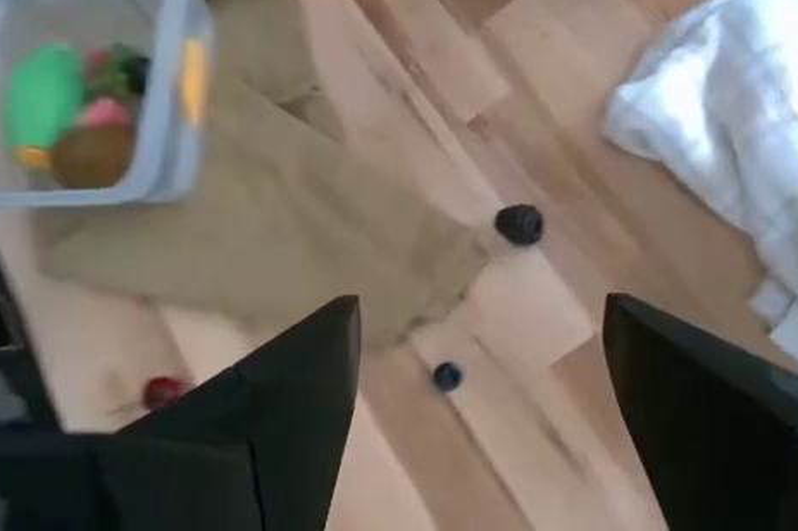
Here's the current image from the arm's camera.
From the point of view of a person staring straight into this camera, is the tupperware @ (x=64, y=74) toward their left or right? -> right
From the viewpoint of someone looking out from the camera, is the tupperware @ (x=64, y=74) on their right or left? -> left
